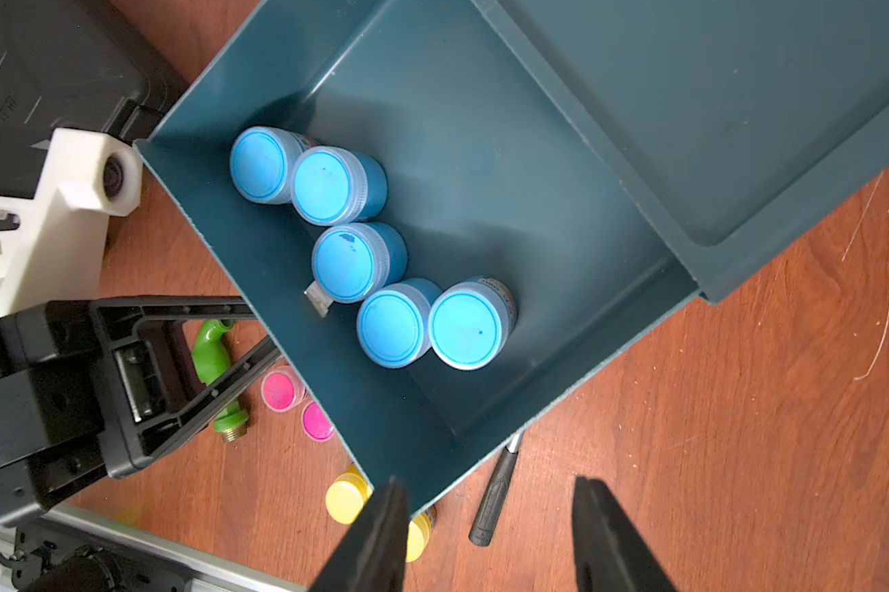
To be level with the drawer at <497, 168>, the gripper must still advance 0.171m.
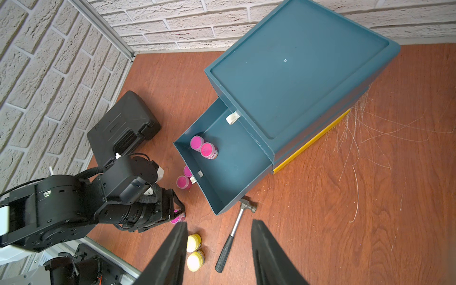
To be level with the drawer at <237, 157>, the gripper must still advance 0.271m.
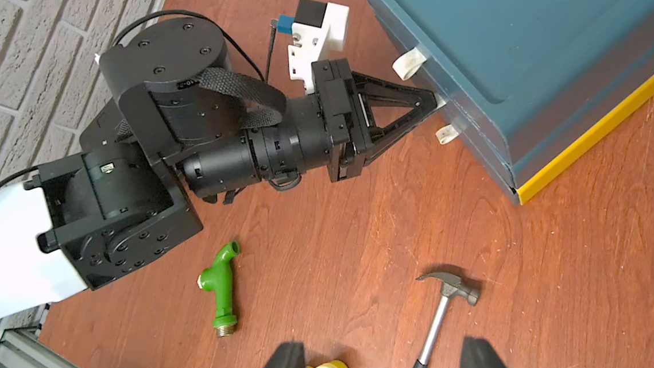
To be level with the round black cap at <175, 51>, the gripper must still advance 0.167m.
